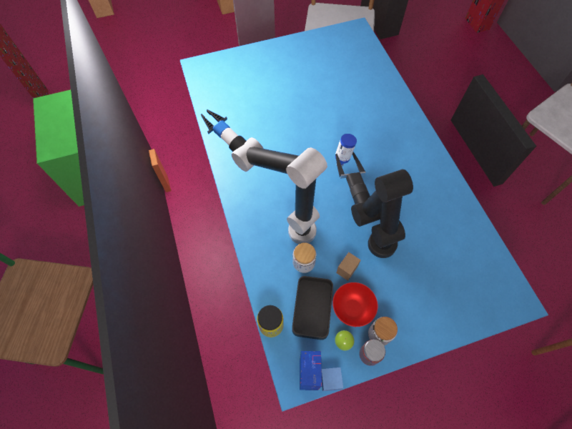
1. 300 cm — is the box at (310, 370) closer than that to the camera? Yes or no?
Yes.
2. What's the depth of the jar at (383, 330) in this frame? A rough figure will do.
~135 cm.
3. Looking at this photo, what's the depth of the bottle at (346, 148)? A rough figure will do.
~161 cm.
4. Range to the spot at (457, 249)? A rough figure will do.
~160 cm.
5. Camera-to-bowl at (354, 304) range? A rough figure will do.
~150 cm.
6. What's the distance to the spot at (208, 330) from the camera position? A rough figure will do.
~222 cm.
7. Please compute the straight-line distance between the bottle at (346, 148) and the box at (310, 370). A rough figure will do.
~84 cm.
